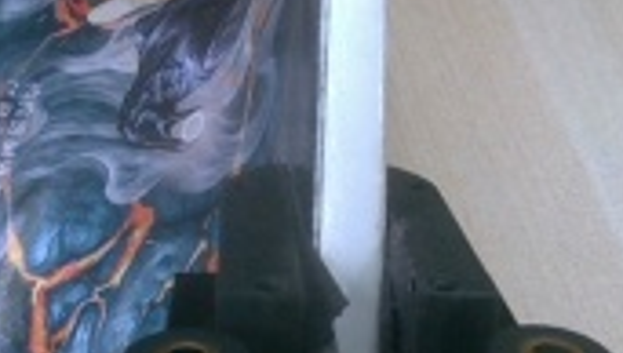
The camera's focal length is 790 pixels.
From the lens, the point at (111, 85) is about 20.5 cm away.
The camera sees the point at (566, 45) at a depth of 18.6 cm.
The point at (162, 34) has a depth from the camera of 21.0 cm.
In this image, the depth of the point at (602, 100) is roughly 17.8 cm.
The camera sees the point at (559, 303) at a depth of 15.9 cm.
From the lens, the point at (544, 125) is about 17.8 cm away.
